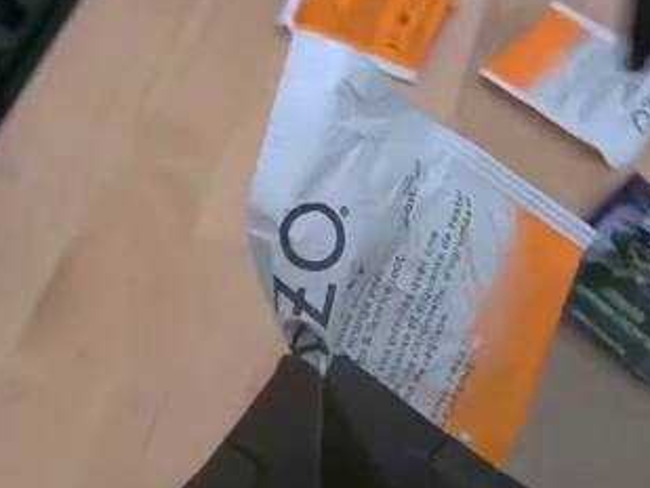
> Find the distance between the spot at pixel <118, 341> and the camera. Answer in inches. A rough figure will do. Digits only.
10
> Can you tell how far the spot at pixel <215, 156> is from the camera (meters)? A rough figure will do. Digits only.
0.30
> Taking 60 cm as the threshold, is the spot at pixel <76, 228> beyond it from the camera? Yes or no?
No.
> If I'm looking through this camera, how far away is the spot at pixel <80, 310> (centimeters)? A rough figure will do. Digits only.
27
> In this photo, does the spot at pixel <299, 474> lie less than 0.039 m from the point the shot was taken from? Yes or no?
No.
